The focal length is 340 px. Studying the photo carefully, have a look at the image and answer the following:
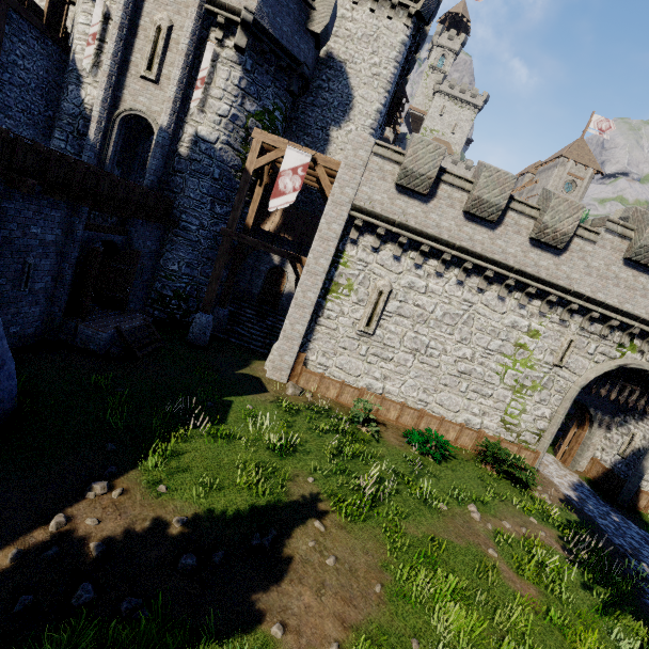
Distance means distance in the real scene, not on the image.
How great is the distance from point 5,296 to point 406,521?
41.5 ft

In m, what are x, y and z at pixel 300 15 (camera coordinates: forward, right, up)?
(16.02, -1.10, 14.36)

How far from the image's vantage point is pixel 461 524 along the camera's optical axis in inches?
401

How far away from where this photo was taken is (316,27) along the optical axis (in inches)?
642

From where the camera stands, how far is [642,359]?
15307mm

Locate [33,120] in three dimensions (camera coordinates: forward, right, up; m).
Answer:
(15.95, -13.31, 9.37)

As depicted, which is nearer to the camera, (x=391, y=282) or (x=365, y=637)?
(x=365, y=637)

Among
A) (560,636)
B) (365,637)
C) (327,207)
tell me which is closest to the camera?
(365,637)

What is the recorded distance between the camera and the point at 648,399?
16752 mm

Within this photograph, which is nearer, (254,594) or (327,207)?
(254,594)

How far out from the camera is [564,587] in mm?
9081

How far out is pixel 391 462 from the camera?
1228 centimetres

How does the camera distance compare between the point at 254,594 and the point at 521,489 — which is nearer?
the point at 254,594

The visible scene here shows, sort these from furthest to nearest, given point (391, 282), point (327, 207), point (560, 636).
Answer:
point (391, 282) → point (327, 207) → point (560, 636)

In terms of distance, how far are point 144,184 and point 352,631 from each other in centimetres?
1787

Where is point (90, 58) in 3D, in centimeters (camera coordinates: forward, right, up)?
(1532, -1030, 1173)

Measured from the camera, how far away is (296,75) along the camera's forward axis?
17076 mm

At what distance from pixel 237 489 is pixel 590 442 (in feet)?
65.1

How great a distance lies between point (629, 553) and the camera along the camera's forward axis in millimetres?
12106

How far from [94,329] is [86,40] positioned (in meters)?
13.6

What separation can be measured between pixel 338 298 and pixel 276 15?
42.3 ft

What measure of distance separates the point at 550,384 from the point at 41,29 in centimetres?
2714

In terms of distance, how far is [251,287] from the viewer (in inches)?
828
